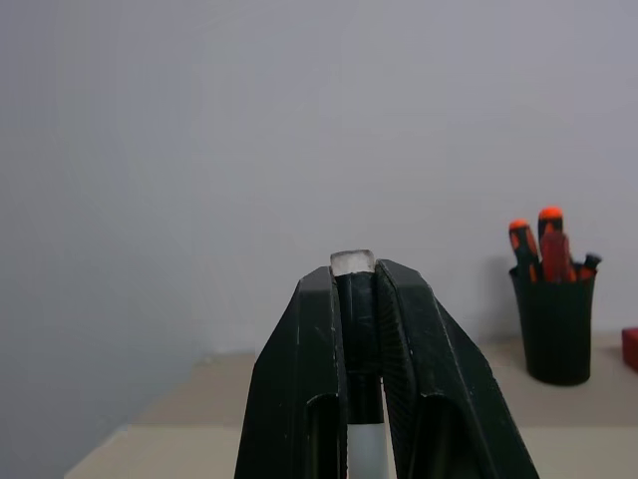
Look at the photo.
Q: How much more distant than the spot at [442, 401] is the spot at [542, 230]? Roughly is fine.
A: Approximately 39 centimetres.
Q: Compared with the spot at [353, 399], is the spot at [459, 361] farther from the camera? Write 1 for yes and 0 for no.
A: 0
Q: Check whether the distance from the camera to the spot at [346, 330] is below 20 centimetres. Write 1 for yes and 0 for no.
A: 1
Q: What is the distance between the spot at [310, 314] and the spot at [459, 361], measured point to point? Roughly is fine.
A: Approximately 3 centimetres.
